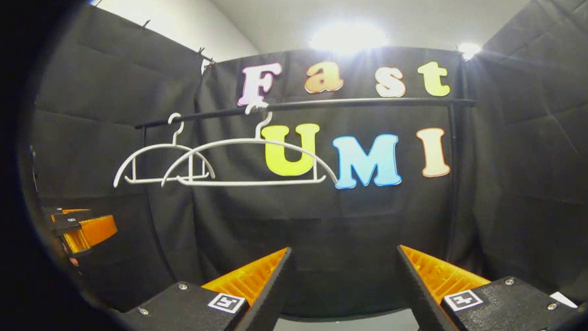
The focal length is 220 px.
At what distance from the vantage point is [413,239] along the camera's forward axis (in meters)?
0.993

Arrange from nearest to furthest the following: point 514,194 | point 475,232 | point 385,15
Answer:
point 514,194 → point 475,232 → point 385,15

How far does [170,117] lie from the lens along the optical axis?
56.8 cm

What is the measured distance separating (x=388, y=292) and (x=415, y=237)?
50.6cm

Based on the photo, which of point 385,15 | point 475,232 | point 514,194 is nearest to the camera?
point 514,194

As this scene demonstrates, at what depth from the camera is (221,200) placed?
1.200 m

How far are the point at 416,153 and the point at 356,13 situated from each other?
2556 mm

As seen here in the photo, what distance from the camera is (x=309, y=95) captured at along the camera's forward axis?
1.163 meters

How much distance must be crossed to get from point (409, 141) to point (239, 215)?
1063 mm

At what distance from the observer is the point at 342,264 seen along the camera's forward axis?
1.097m

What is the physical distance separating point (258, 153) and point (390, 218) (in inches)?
32.87

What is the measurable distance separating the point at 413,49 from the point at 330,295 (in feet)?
6.204

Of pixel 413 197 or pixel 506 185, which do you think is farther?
pixel 413 197

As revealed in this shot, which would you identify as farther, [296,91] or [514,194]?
[296,91]

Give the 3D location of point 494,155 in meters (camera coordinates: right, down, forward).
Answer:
(0.955, -0.036, 0.687)

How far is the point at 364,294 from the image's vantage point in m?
1.090

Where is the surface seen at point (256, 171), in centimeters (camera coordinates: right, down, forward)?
(-21.4, 3.7, 118.7)

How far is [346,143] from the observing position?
1.076 metres

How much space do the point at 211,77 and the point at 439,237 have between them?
1888 mm

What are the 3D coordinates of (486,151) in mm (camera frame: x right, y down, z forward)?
(971, -68, 754)

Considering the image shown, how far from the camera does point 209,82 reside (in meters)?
1.321

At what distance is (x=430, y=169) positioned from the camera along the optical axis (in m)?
0.956
